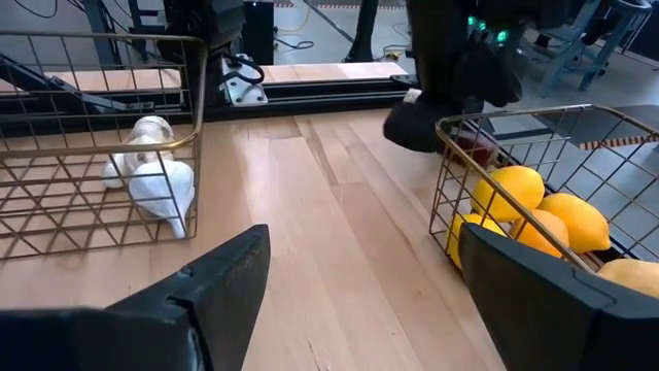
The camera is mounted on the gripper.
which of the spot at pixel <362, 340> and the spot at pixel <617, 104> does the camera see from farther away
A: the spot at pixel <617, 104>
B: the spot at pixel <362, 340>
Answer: A
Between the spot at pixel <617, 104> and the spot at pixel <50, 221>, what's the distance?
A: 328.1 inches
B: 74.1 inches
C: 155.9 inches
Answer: C
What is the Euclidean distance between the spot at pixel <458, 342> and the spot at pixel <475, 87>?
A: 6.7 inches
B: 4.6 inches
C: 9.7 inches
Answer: C
